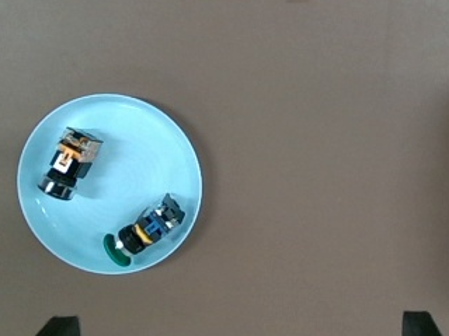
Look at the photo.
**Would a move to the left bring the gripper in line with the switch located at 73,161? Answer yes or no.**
Yes.

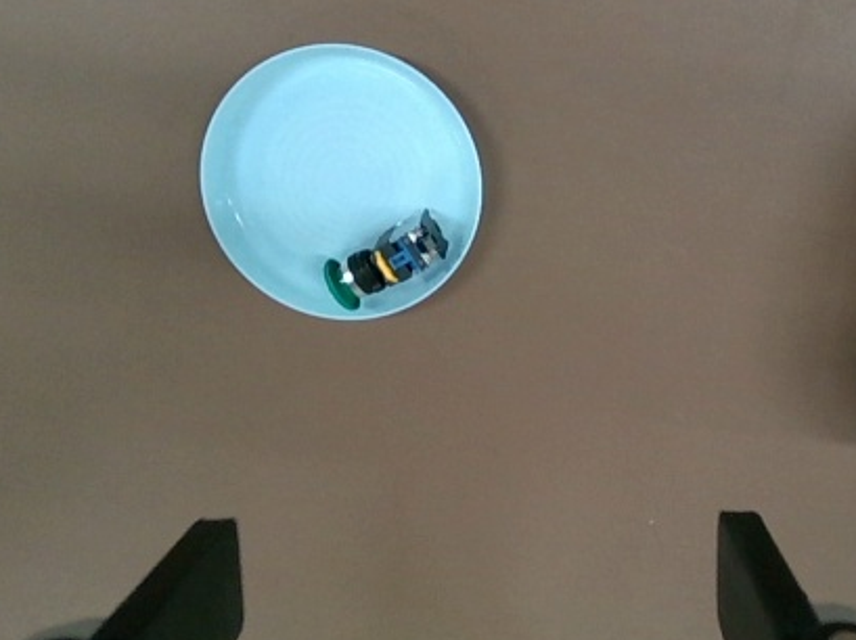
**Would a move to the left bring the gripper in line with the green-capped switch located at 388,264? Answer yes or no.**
Yes.

